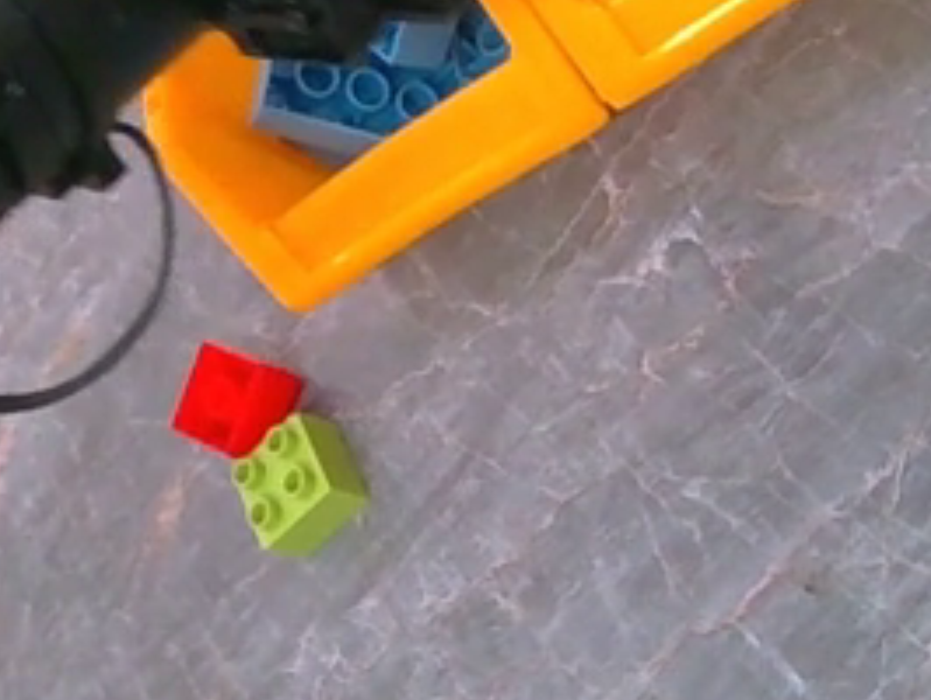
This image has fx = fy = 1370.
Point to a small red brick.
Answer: (236, 393)
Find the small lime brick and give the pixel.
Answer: (306, 484)
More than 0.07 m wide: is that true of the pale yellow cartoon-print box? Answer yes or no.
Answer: I don't see a pale yellow cartoon-print box.
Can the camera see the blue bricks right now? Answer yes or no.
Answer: Yes.
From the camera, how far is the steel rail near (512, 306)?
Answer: No steel rail in view, so I can't say.
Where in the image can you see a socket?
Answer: I can't tell, because I don't see any socket.
